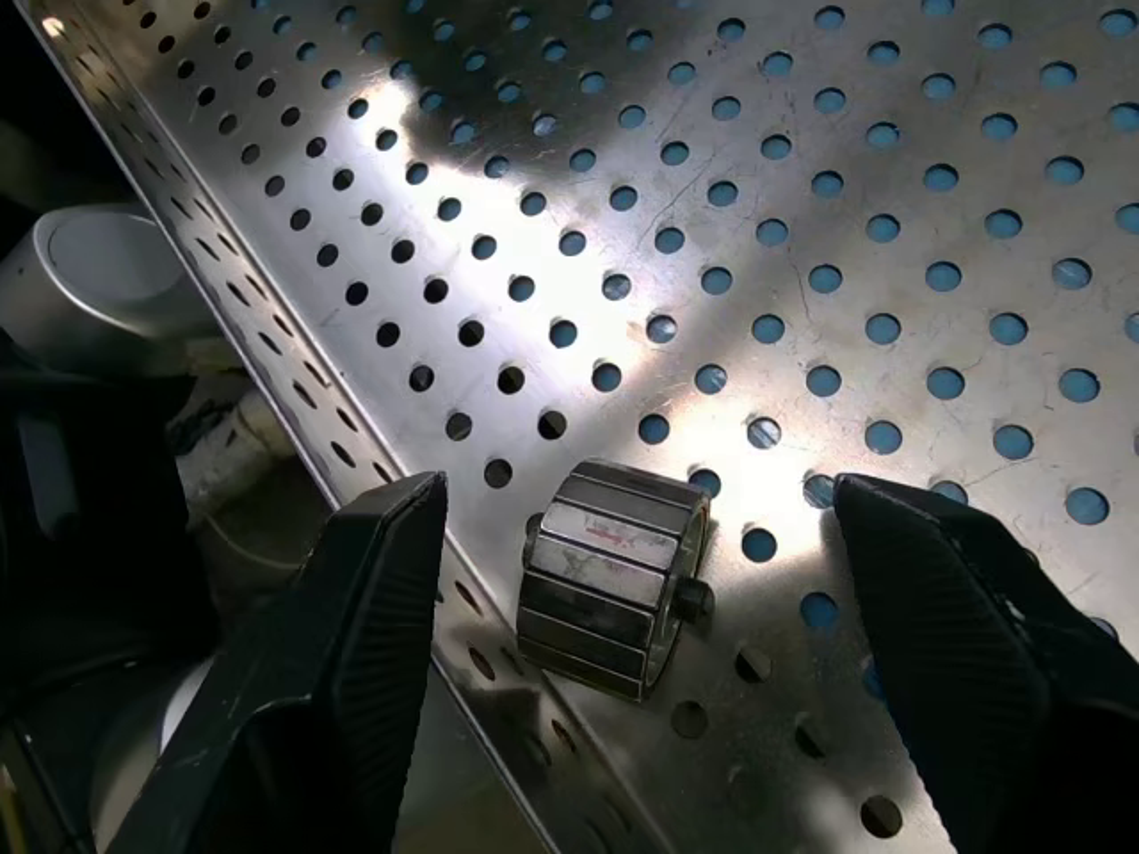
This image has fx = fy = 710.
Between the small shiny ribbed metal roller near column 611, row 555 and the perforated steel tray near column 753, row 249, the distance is 2.6 inches.
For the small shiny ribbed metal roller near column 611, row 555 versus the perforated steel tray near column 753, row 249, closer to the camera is the small shiny ribbed metal roller.
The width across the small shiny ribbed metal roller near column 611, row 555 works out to 1.2 inches.
